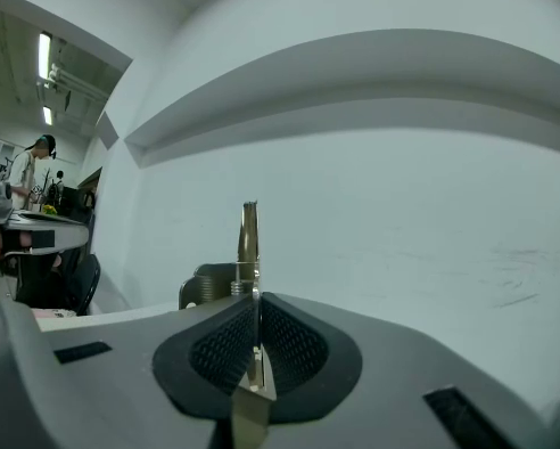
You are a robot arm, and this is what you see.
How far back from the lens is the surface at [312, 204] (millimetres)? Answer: Approx. 400 mm.
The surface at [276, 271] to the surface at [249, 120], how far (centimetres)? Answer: Approx. 47.8 cm.
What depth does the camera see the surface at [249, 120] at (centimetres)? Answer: Approx. 50.0 cm.
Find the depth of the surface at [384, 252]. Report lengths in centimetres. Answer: Approx. 33.0 cm.
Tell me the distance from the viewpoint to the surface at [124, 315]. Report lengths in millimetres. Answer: Approx. 347 mm.
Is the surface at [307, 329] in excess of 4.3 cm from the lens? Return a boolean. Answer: True
